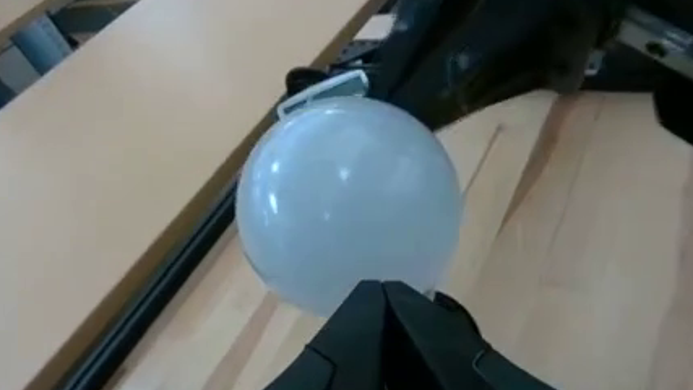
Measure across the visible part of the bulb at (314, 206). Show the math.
Actual size: about 5.6 cm
Endpoints: (239, 231), (450, 161)
Size in pixels = sqrt((450 - 239)^2 + (231 - 161)^2) = 222 px
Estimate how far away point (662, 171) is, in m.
0.46
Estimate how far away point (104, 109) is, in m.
0.95
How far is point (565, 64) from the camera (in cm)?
16.8
